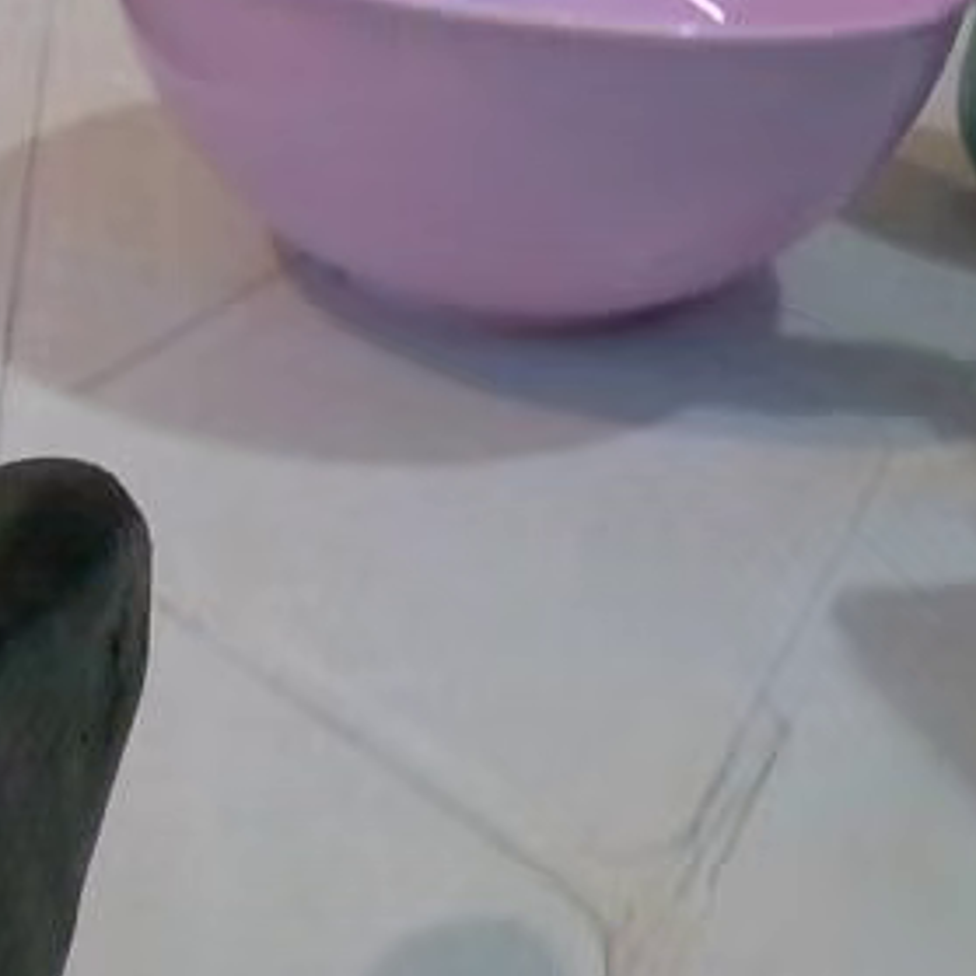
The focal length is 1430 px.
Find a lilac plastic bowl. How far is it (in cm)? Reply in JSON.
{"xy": [533, 68], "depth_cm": 19.6}
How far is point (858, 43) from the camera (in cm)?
20.9
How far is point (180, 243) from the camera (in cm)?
28.0
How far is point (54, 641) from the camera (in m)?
0.079
